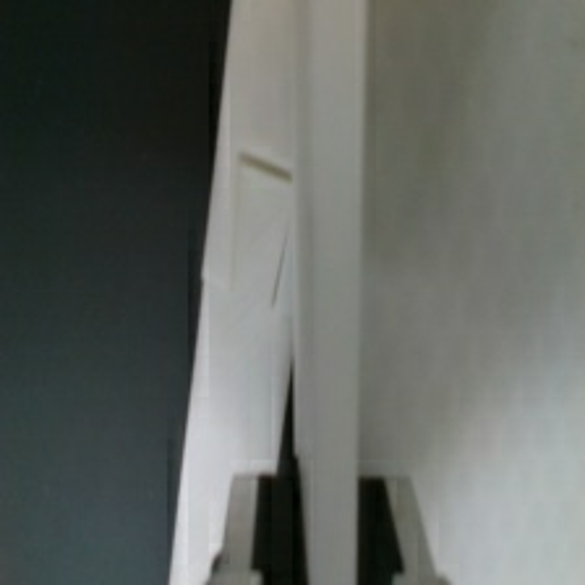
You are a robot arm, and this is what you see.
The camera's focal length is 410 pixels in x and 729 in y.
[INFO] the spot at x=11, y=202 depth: 11.6 cm
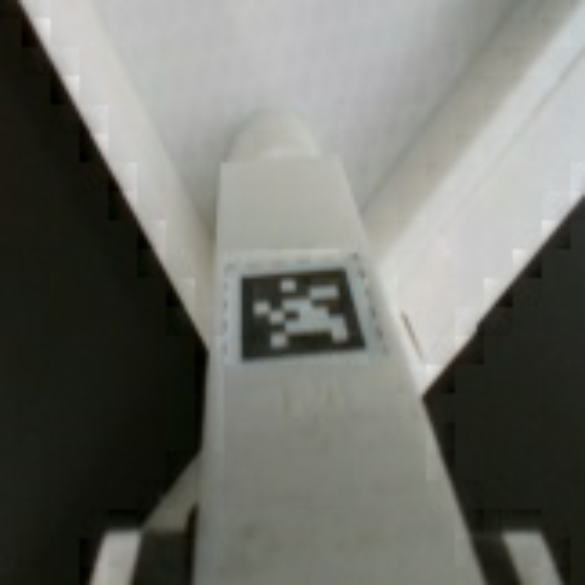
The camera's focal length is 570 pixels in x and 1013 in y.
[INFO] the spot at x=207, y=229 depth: 17.5 cm
